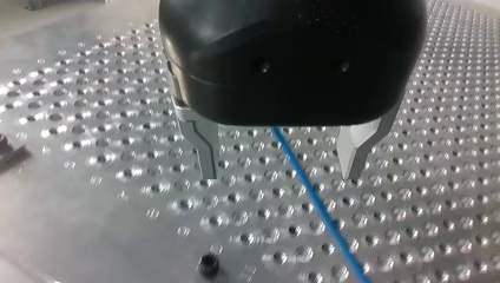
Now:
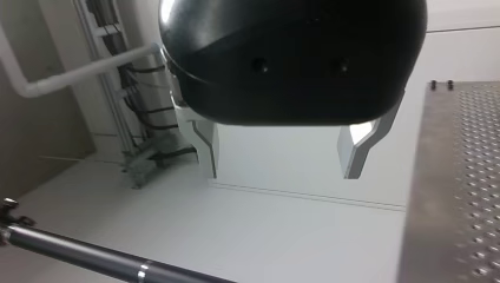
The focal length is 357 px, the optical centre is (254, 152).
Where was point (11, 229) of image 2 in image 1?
out of view
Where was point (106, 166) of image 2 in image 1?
out of view
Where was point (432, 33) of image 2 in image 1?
out of view
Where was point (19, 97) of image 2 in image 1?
out of view
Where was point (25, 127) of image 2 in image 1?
out of view
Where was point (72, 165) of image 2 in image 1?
out of view
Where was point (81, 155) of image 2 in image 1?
out of view
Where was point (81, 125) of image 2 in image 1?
out of view
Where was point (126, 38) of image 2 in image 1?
out of view
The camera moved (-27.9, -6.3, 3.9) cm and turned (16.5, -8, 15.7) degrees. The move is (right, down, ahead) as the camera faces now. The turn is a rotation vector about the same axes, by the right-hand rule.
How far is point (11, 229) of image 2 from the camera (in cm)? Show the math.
Match in image 1: out of view, so can't triangulate
Depth by eye ≈ 50.6 cm
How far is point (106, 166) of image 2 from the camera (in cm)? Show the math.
Match in image 1: out of view, so can't triangulate
Depth by eye ≈ 227.0 cm
